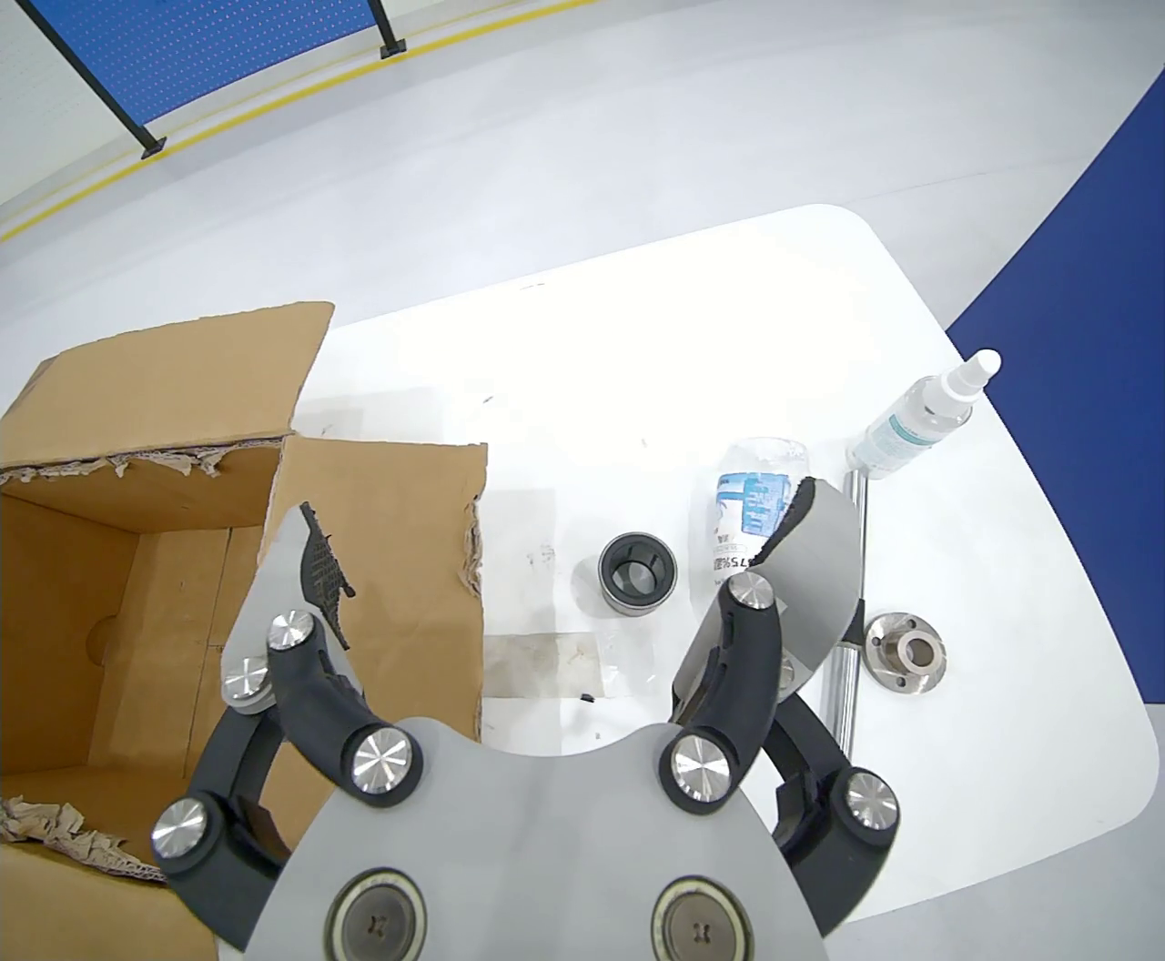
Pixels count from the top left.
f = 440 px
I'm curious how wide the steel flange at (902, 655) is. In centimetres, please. It measures about 5.3 centimetres.
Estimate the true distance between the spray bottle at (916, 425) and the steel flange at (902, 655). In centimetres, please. 16.0 centimetres
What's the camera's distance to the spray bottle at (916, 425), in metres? 0.286 metres from the camera.
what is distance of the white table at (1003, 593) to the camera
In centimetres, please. That's 31.3 centimetres.
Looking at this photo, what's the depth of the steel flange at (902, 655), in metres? Around 0.291 metres.
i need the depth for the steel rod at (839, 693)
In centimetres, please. It's 30.0 centimetres away.
